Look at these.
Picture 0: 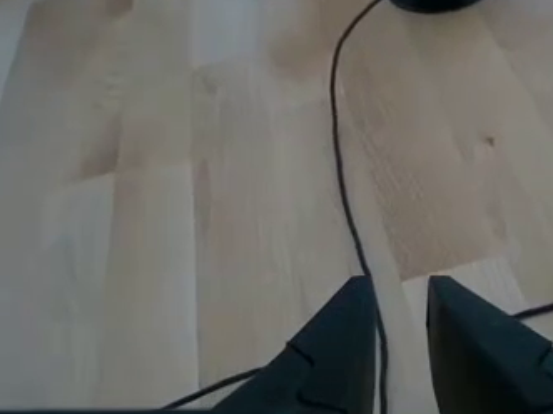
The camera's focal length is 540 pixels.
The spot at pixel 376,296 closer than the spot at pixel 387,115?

yes

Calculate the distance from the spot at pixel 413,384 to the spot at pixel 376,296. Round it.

4 cm

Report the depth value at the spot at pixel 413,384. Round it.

19 cm

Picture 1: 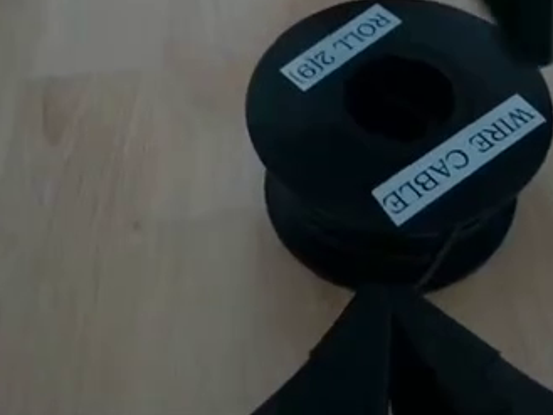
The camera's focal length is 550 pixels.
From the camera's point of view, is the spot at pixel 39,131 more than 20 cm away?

no

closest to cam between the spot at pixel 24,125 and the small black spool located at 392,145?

the small black spool located at 392,145

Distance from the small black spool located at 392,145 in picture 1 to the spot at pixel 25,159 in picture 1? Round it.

11 cm

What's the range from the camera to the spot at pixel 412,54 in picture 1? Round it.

12 cm

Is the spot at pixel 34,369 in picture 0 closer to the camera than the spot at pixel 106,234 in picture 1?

no

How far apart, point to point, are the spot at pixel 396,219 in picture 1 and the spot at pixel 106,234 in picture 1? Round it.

8 cm

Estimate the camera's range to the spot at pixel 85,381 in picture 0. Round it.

23 cm

